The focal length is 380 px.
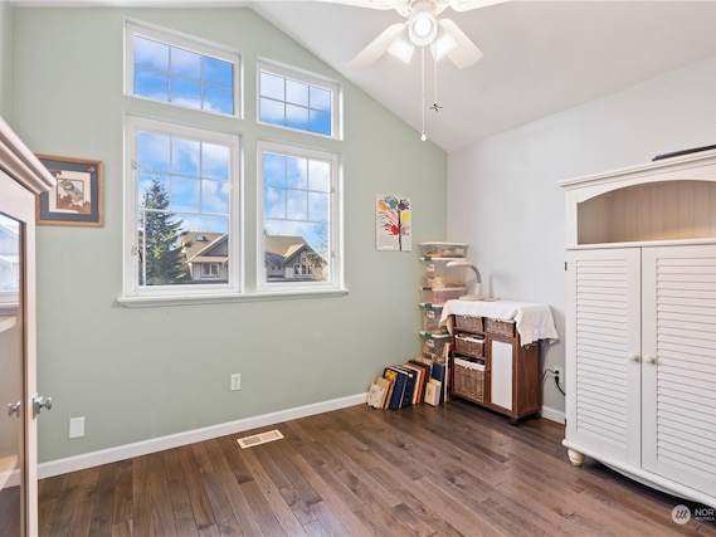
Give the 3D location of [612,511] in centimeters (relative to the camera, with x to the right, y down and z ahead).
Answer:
(129, 123, 192)

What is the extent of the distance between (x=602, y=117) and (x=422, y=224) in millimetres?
1682

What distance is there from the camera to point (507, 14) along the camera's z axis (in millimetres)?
2323

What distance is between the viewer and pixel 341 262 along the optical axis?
3.38 m

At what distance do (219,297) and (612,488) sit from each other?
8.86 feet

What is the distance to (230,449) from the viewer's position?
8.59ft

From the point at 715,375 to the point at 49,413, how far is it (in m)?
3.59

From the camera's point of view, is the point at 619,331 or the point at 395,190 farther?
the point at 395,190

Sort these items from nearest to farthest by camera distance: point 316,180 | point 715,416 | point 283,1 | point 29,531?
point 29,531
point 715,416
point 283,1
point 316,180

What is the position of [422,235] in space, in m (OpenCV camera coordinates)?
(0.64, -0.33, 3.81)

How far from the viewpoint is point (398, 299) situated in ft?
12.0

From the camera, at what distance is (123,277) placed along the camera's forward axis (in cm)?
250

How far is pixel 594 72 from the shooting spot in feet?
8.35

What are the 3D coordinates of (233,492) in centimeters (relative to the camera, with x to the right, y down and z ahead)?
(-69, 125, 214)

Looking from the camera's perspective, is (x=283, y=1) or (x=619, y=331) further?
(x=283, y=1)

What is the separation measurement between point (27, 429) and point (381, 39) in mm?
2003

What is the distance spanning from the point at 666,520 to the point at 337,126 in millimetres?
3400

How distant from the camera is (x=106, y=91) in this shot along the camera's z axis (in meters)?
2.43

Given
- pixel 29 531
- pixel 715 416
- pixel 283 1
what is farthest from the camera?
pixel 283 1

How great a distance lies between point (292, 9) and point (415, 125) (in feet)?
4.81

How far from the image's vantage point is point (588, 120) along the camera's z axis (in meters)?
2.83

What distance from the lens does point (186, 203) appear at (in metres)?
2.76
